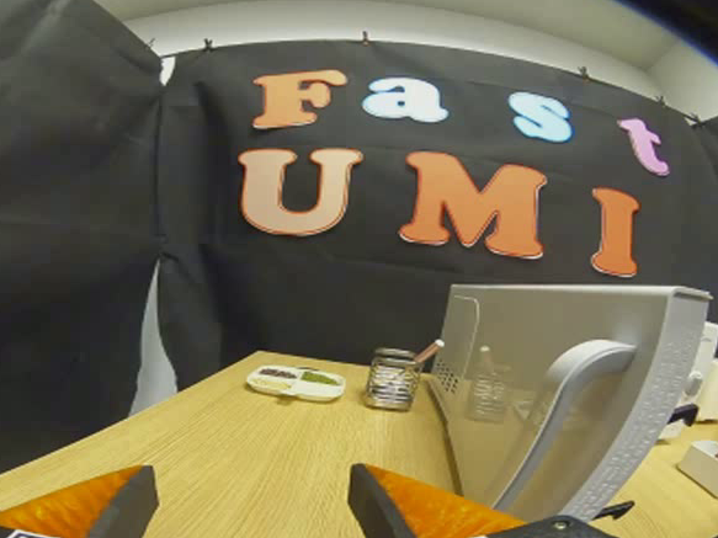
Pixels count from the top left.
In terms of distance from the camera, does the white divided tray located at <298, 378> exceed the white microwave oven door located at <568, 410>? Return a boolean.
True

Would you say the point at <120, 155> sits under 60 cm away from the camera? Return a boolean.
False

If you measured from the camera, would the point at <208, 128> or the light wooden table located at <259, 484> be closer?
The light wooden table located at <259, 484>

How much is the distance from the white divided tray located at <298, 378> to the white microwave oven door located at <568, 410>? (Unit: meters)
0.545 m

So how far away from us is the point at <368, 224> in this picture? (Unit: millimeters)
992 mm

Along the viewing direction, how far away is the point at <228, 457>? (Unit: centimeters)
35.3 cm

